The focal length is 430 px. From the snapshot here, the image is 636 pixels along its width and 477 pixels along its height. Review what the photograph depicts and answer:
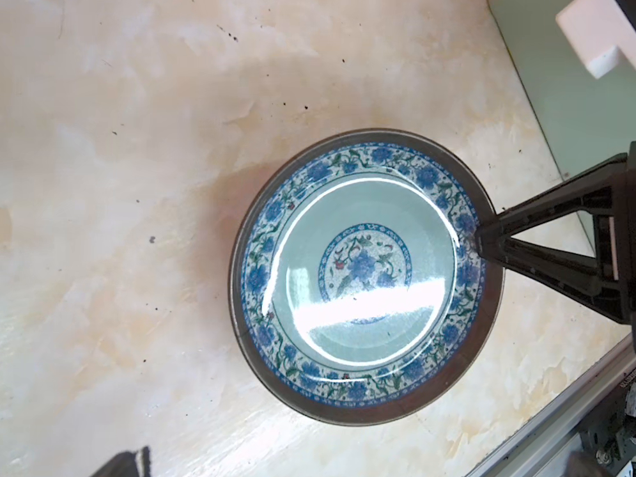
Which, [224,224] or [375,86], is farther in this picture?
[375,86]

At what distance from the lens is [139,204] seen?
248 mm

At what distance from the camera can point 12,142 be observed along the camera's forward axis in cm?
22.4

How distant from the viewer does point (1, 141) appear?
22.2cm

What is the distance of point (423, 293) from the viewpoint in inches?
9.17

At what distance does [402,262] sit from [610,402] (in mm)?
363

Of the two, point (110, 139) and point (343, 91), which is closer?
point (110, 139)

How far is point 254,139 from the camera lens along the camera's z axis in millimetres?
276

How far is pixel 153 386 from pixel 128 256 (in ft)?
0.23

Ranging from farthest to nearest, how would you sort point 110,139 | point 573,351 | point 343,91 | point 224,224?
point 573,351, point 343,91, point 224,224, point 110,139

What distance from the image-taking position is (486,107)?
1.214 feet

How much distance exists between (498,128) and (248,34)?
9.15 inches

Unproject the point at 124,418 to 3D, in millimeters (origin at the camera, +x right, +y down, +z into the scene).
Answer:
(-102, 90, 242)

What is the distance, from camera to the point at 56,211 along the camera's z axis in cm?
23.1

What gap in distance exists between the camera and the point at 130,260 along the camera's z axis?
0.24 meters

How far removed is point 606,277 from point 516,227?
0.158 feet

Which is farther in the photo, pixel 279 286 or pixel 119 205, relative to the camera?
pixel 119 205

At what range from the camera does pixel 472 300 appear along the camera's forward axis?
0.24m

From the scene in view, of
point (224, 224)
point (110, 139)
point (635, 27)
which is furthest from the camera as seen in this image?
point (224, 224)

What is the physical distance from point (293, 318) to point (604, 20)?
18.4cm

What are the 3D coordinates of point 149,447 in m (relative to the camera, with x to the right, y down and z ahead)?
(-0.091, 0.107, 0.246)

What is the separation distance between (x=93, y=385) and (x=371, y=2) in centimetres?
29.7

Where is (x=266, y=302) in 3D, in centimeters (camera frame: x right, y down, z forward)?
(-2.4, 2.9, 21.3)
